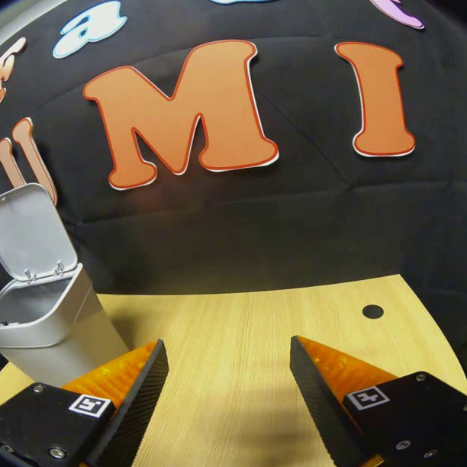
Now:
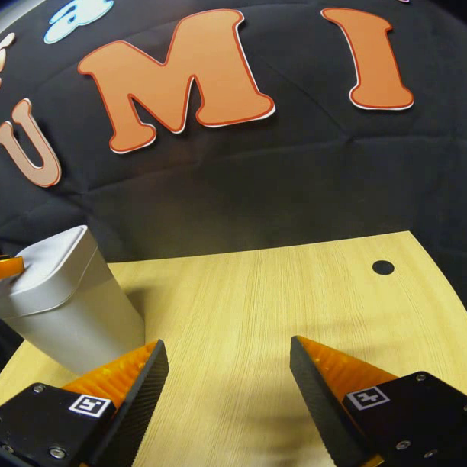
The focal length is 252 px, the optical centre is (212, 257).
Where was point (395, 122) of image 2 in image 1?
[395, 168]
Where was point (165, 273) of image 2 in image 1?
[157, 311]
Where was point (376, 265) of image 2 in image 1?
[366, 310]
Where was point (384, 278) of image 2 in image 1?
[373, 322]
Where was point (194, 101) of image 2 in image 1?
[198, 141]
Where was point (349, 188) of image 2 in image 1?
[343, 235]
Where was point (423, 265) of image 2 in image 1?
[411, 308]
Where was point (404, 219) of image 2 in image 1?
[395, 264]
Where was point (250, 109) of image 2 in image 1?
[254, 155]
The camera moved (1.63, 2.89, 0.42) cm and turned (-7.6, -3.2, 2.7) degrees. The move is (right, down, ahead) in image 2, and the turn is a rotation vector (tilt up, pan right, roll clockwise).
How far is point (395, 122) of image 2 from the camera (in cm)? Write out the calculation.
Match in image 1: (395, 168)
Lens distortion: too large to triangulate
Depth ≈ 27.4 cm
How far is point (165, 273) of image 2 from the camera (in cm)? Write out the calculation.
Match in image 1: (157, 311)
Lens distortion: too large to triangulate
Depth ≈ 60.4 cm
